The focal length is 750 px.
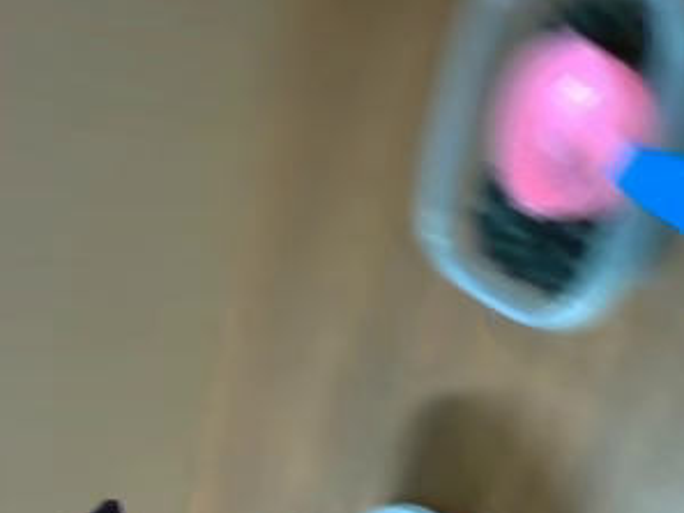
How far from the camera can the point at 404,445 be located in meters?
0.509

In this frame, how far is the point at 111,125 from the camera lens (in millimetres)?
591

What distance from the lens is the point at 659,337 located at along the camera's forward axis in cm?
34.9

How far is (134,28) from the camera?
57.2 centimetres

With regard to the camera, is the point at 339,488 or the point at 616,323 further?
the point at 339,488

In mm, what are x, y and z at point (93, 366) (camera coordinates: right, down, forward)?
(-200, 92, 662)

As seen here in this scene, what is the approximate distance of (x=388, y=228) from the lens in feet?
1.698

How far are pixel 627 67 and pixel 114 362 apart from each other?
0.510m

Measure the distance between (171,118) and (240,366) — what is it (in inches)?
8.64

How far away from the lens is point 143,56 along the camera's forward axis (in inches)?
22.93

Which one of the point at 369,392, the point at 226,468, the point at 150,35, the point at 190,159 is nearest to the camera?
the point at 369,392

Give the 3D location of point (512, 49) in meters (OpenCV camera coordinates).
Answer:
(0.082, -0.100, 0.354)

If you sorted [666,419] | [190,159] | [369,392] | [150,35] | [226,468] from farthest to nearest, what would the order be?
[226,468]
[190,159]
[150,35]
[369,392]
[666,419]

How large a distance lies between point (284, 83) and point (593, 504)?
1.309 feet

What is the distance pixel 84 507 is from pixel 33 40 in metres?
0.406

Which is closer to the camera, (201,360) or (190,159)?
(190,159)

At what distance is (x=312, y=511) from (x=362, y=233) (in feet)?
0.757

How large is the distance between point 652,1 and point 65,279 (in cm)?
49.1

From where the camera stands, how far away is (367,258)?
1.756ft

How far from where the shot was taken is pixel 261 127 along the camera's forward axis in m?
0.643

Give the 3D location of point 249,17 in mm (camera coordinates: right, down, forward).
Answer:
(-68, -187, 612)

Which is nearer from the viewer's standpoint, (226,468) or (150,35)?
(150,35)

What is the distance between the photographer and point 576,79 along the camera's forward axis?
1.016ft
